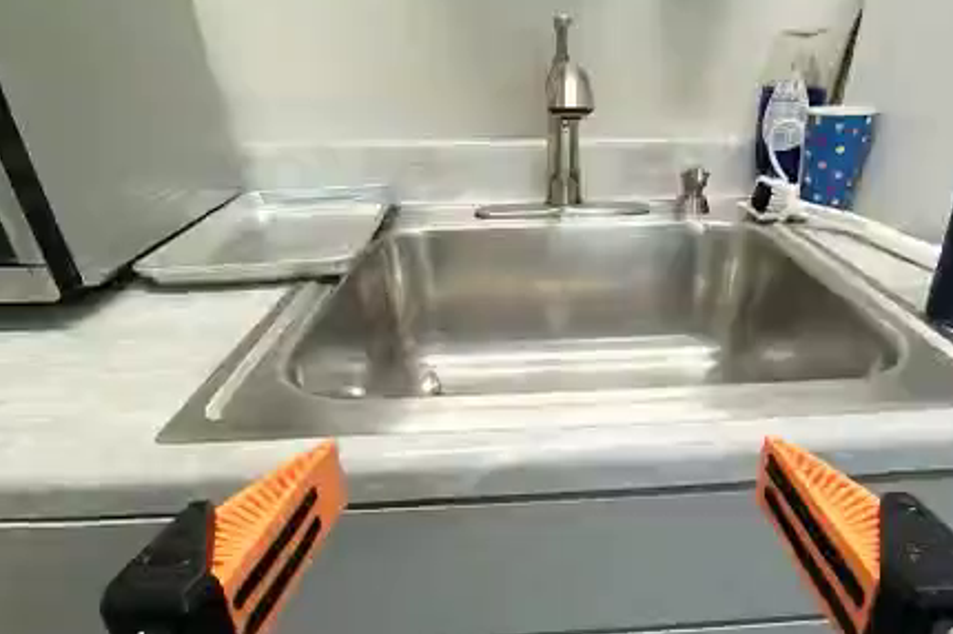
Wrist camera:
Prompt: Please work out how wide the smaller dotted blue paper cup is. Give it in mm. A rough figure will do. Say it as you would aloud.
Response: Eighty-one millimetres.

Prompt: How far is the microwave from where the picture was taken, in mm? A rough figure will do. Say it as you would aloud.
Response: Four hundred thirty-six millimetres.

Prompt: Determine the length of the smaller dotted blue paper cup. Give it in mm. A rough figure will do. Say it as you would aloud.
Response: One hundred thirty millimetres.

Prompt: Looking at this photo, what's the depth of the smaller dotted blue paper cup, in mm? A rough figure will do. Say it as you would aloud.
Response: Six hundred eighty-nine millimetres.

